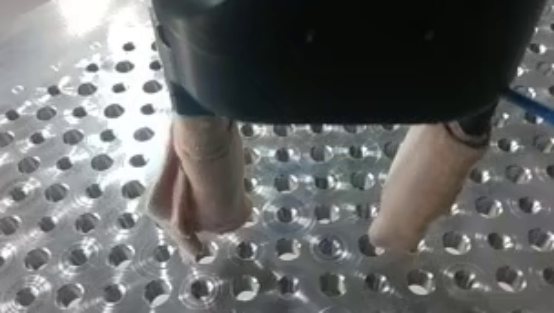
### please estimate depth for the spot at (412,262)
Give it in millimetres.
179 millimetres

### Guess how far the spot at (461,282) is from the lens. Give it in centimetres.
17.4 centimetres

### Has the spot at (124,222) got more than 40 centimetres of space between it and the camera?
no

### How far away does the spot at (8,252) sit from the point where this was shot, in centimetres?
19.0 centimetres

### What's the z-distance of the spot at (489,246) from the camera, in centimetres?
18.2 centimetres

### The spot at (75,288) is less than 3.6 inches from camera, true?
no

